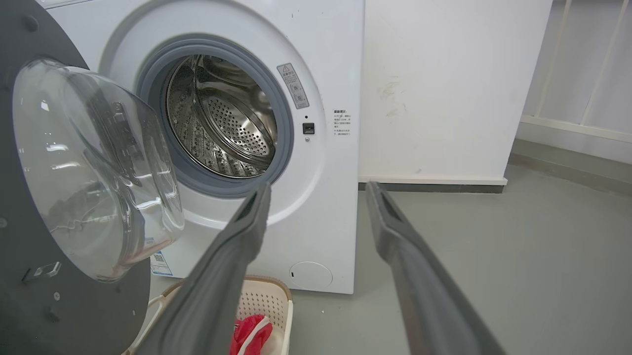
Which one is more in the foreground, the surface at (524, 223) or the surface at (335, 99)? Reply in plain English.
From the camera's viewpoint, the closer of the surface at (524, 223) and the surface at (335, 99) is the surface at (335, 99).
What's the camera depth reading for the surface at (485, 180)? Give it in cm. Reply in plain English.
The picture puts the surface at (485, 180) at a depth of 105.5 cm.
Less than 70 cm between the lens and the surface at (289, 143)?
yes
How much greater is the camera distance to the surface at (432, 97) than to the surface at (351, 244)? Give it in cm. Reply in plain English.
The surface at (432, 97) is more remote from the camera than the surface at (351, 244) by 37.2 cm.
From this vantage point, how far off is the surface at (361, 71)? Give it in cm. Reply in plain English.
The estimated depth of the surface at (361, 71) from the camera is 39.7 cm.
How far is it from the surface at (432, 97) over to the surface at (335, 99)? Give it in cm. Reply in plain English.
A straight line from the surface at (432, 97) to the surface at (335, 99) would be 68.8 cm long.
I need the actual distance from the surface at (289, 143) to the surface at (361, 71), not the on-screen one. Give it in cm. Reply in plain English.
As the crow flies, the surface at (289, 143) to the surface at (361, 71) is 18.9 cm.
